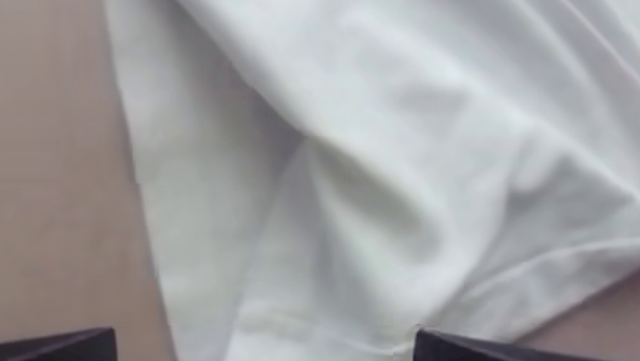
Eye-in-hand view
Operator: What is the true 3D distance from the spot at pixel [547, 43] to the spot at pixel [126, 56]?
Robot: Straight line: 22.9 cm.
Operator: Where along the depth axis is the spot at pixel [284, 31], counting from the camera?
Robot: About 20.7 cm from the camera.
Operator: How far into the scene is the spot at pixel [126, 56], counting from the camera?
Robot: Around 19.2 cm.
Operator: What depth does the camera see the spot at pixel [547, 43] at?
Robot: About 27.2 cm.
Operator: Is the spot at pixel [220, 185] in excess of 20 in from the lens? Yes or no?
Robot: No
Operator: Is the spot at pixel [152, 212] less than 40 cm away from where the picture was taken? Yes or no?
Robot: Yes
